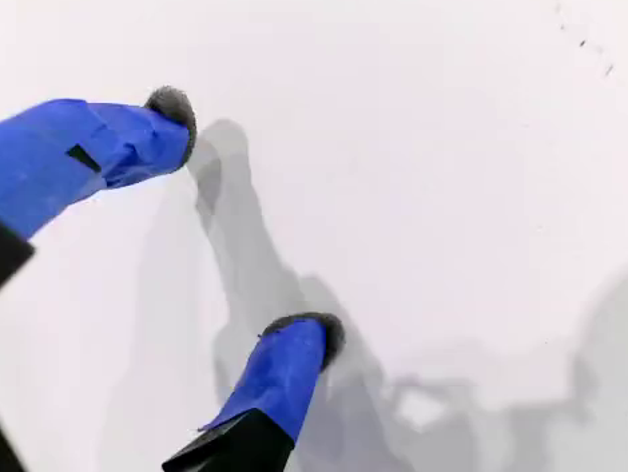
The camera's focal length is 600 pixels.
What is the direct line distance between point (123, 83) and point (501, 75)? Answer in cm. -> Around 10.4 centimetres.
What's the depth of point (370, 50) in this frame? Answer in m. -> Around 0.129 metres.
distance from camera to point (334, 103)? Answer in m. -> Around 0.134 metres.
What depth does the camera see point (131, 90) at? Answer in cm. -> Around 16.8 centimetres.
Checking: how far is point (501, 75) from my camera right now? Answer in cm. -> Around 11.5 centimetres.
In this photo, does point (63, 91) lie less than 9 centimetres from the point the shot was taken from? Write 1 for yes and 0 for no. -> 0
